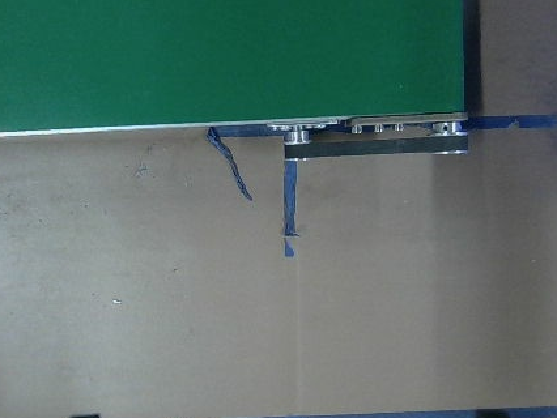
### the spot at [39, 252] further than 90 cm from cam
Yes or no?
no

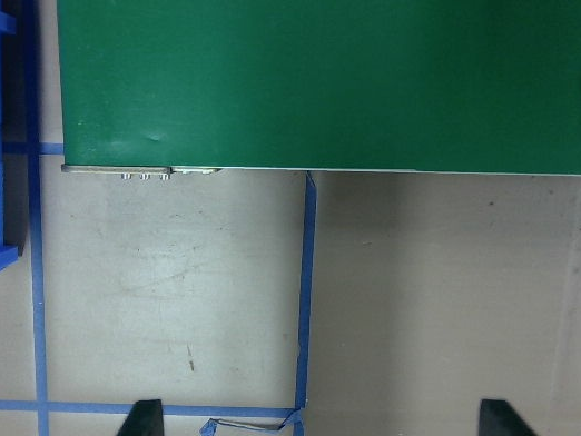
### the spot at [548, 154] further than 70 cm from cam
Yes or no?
no

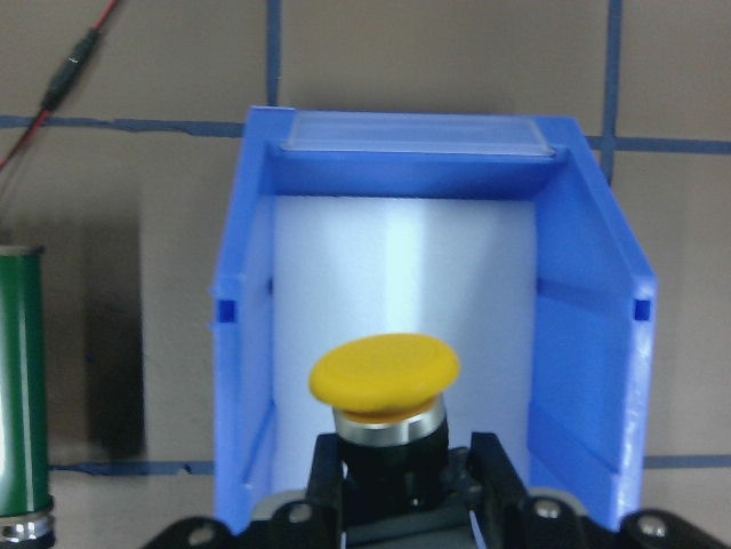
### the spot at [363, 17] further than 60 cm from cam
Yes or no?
no

